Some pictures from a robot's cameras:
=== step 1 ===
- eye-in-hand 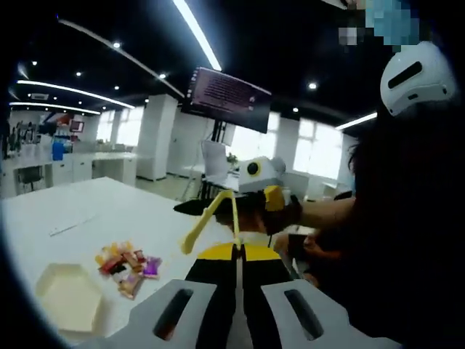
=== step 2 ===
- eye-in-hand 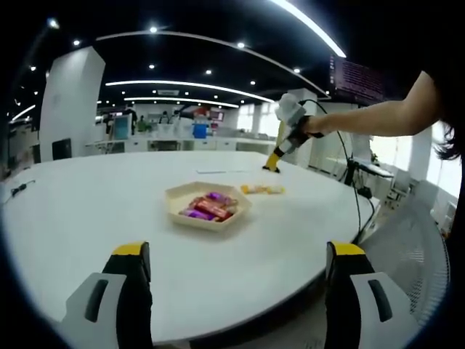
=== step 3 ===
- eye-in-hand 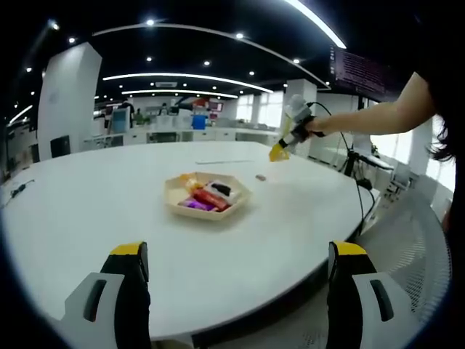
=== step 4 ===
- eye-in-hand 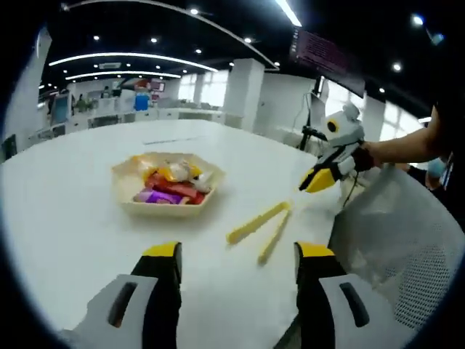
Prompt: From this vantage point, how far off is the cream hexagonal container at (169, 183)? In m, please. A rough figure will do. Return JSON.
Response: {"answer_m": 0.2}

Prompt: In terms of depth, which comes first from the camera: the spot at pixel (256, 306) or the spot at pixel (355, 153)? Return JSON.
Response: {"answer": "spot at pixel (256, 306)"}

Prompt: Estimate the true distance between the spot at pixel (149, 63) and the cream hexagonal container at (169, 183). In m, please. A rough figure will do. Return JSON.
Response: {"answer_m": 6.0}

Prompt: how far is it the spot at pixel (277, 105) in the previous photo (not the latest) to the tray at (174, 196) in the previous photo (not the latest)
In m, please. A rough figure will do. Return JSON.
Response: {"answer_m": 5.3}

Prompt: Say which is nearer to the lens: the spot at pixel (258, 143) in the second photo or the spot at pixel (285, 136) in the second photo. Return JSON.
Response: {"answer": "spot at pixel (285, 136) in the second photo"}

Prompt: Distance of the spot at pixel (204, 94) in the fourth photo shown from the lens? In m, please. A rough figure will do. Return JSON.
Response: {"answer_m": 4.8}

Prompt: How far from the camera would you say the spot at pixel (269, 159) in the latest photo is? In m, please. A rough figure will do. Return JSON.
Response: {"answer_m": 0.5}

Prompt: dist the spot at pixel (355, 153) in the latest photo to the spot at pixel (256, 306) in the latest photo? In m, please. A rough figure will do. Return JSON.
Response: {"answer_m": 0.3}

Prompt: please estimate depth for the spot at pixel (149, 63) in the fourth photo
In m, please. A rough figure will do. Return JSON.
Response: {"answer_m": 3.6}

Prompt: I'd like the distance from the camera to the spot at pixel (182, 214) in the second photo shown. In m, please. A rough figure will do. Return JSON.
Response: {"answer_m": 0.3}

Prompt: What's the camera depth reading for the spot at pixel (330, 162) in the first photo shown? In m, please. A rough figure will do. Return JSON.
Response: {"answer_m": 4.0}

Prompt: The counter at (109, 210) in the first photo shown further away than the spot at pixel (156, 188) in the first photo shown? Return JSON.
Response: {"answer": false}

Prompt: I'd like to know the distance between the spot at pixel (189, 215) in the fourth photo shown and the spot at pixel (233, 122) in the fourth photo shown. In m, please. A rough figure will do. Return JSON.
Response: {"answer_m": 4.1}

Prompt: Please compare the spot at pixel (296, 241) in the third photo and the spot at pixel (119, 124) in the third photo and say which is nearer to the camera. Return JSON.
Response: {"answer": "spot at pixel (296, 241) in the third photo"}

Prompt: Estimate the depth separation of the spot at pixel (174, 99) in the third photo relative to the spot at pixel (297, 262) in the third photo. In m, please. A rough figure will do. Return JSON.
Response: {"answer_m": 4.8}

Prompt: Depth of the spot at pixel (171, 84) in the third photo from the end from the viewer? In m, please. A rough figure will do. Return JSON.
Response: {"answer_m": 4.3}

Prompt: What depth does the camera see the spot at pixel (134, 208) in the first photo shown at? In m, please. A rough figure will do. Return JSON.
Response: {"answer_m": 0.6}

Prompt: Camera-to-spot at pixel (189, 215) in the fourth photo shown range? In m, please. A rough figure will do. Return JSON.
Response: {"answer_m": 0.2}

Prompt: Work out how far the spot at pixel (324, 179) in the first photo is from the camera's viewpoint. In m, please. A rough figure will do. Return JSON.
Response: {"answer_m": 4.1}

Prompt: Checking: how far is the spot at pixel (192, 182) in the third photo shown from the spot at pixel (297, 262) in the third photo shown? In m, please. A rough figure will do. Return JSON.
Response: {"answer_m": 0.3}

